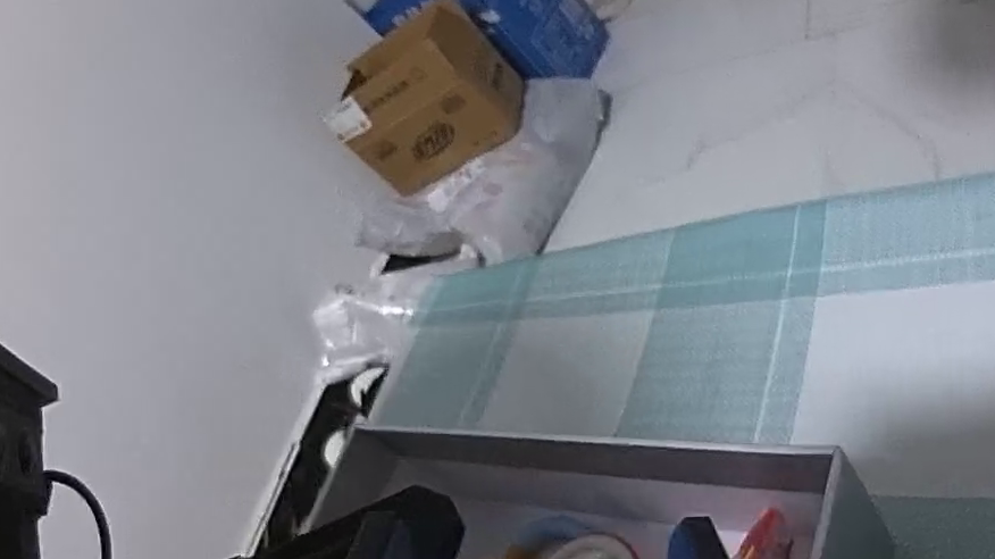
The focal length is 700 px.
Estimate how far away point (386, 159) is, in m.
1.162
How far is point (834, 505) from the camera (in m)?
0.131
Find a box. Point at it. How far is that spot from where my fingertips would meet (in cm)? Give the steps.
Where the fingertips would meet: pixel (544, 542), depth ≈ 12.9 cm
Box: pixel (431, 97), depth ≈ 106.7 cm
Ahead = object depth - fingertip depth = 106.7 - 12.9 = 93.8 cm
Right of the fingertips ≈ -17.5 cm
Down from the fingertips ≈ -44.2 cm
Distance = √(ahead² + right² + down²) = √(93.8² + (-17.5)² + (-44.2)²) = 105.2 cm
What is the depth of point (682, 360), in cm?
26.3
